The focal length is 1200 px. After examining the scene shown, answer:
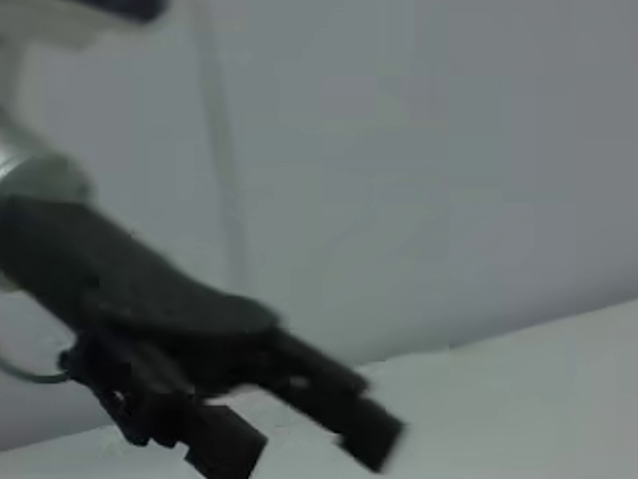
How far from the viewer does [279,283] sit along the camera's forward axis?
0.910 meters

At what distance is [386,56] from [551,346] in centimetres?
24.9

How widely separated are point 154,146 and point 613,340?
36.9 centimetres

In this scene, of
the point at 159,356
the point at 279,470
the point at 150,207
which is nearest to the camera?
the point at 159,356

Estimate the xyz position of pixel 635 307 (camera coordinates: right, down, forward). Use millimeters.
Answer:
(252, 55, 999)

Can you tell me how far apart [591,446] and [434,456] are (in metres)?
0.090

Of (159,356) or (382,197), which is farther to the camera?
(382,197)

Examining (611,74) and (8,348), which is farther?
(611,74)

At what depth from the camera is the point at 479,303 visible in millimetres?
978

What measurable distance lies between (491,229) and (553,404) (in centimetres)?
21.1

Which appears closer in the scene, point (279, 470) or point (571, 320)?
point (279, 470)

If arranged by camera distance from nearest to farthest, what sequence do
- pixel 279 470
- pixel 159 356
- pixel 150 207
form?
pixel 159 356, pixel 279 470, pixel 150 207

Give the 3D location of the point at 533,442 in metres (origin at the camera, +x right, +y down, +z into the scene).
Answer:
(0.128, 0.122, 0.736)

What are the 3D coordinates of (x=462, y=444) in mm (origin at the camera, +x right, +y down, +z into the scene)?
(87, 126, 746)

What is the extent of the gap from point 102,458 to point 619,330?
1.331 feet

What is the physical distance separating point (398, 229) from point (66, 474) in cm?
32.3

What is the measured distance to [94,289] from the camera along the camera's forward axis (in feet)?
1.447

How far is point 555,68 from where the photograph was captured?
96.9 cm

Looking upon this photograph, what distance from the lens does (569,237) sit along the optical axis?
0.999 metres

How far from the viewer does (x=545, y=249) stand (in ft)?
3.258

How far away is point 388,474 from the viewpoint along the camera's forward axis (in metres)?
0.712

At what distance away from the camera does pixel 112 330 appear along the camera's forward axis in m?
0.431

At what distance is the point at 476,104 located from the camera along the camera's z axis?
37.32 inches
